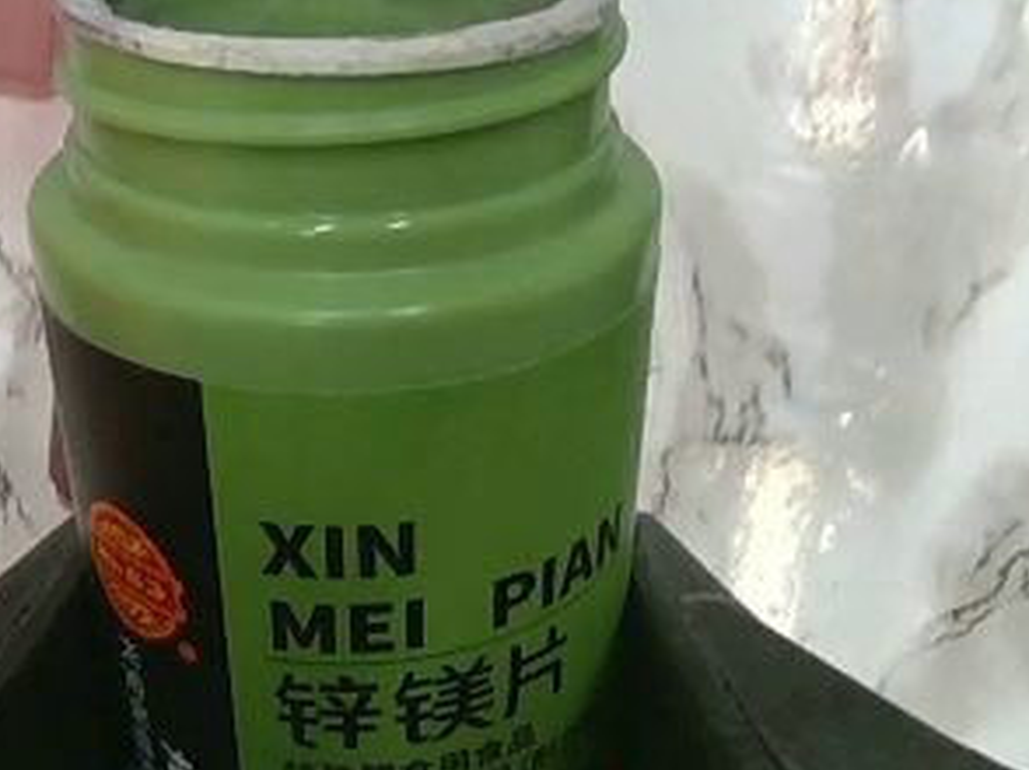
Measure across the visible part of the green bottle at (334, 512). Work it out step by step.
Actual size ≈ 4.4 cm
Edge pixels: (78, 512), (631, 512)
Apparent size = 631 - 78 = 553 px
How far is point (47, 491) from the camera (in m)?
0.216
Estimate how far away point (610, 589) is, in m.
0.113
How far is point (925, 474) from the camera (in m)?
0.215
